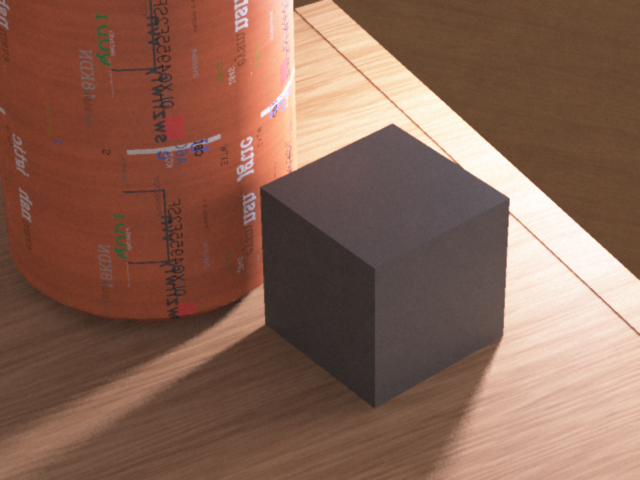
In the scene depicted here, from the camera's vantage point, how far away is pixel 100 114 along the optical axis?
0.578 meters

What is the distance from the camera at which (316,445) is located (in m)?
0.584

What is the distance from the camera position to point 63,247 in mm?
612

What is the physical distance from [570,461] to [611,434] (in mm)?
16

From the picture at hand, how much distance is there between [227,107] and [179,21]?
0.111 feet

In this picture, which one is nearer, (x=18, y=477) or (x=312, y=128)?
(x=18, y=477)

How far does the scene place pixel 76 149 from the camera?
1.927 feet

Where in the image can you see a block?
(384, 262)

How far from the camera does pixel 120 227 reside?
0.600 meters

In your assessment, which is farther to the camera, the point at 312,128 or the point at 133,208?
the point at 312,128

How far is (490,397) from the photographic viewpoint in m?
0.599

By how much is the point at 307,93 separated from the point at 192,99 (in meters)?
0.151

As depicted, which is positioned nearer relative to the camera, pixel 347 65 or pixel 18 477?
pixel 18 477

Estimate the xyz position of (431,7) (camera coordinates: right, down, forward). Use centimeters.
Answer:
(19.3, -40.3, 368.0)

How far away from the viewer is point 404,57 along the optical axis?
11.651 ft

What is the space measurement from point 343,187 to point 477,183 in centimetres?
3.8

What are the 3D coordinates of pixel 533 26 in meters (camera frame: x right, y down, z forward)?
(0.364, -0.364, 3.625)

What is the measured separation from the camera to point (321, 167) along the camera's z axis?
604 millimetres
